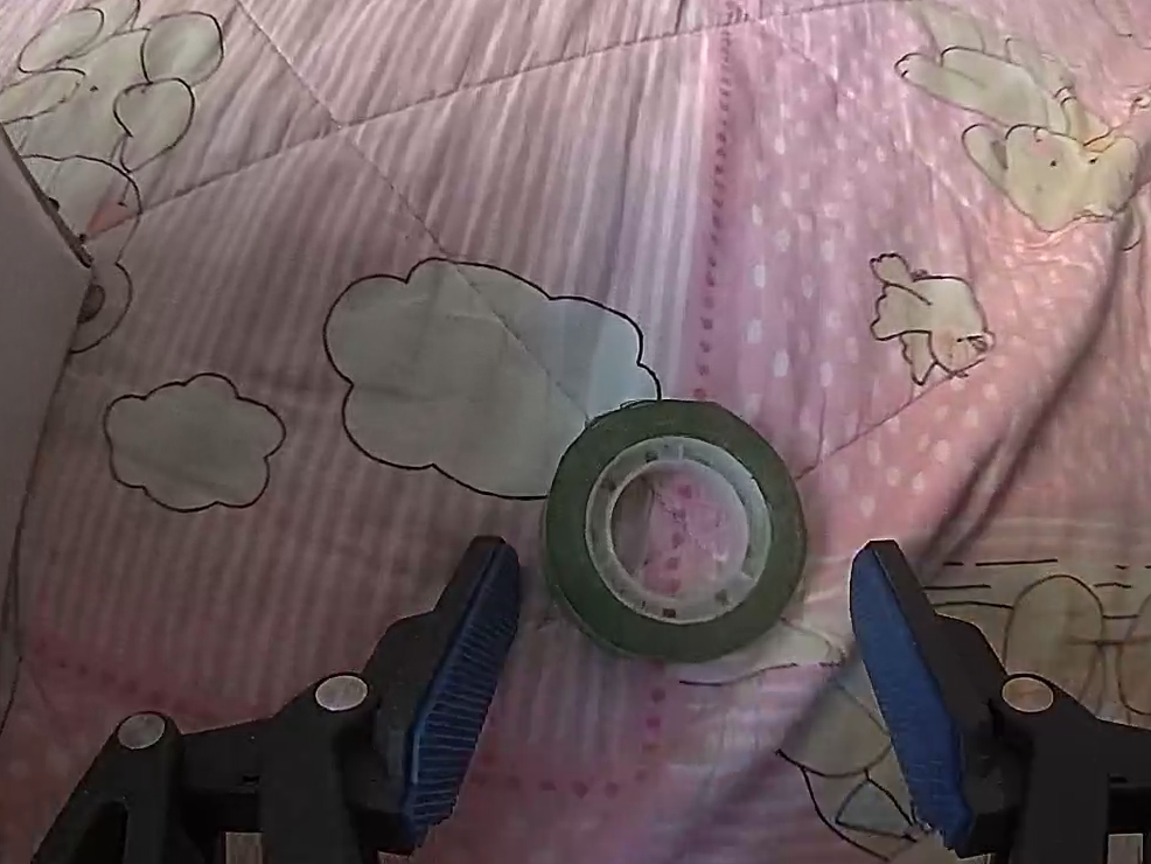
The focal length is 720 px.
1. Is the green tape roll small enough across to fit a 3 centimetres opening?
nope
